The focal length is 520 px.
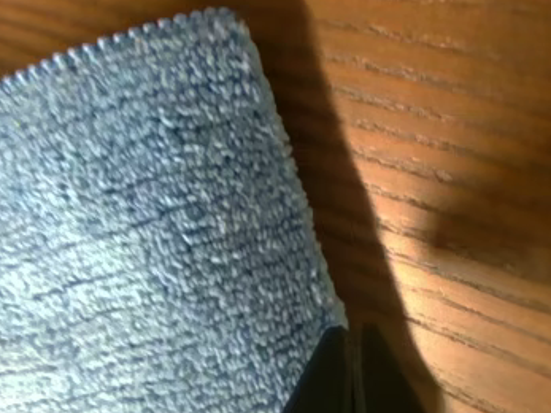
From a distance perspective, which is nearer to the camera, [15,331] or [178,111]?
[178,111]

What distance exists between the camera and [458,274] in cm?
10.9

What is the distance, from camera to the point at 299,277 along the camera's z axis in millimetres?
107

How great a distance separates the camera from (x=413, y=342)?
0.389 ft

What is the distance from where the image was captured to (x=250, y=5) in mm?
114

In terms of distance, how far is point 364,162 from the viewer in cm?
11.1

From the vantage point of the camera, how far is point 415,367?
0.120 meters

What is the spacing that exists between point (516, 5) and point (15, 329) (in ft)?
0.420

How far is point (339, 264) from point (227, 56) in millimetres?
54

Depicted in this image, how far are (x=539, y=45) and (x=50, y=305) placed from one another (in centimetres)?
11.5

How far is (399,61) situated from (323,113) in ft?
0.068

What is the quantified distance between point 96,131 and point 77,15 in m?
0.050

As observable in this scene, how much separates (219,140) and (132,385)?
0.056 metres

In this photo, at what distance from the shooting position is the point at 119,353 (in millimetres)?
117

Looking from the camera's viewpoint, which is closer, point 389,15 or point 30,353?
point 389,15

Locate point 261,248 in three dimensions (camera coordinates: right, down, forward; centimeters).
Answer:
(-0.2, 0.8, 10.6)

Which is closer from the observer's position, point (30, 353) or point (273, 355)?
point (273, 355)

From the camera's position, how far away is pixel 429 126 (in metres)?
0.102

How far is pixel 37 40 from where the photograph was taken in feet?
0.483

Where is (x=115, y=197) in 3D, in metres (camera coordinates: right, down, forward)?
(-0.031, -0.002, 0.108)

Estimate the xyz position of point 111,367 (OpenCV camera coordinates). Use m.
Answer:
(-0.034, 0.034, 0.118)
